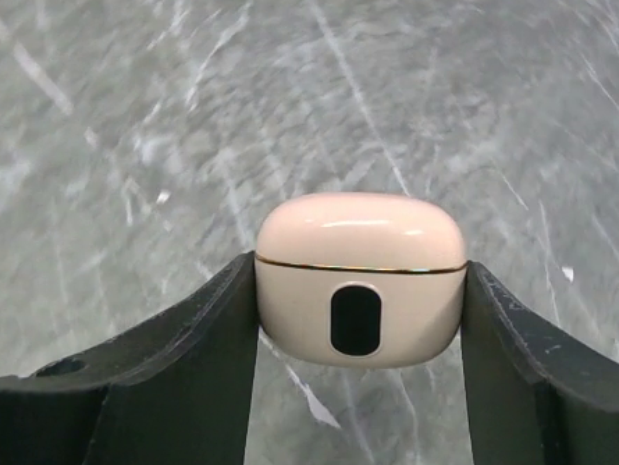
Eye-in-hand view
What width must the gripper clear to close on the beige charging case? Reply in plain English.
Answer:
Around 2.0 in across.
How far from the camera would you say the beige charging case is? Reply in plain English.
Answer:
I'd estimate 5.1 in.
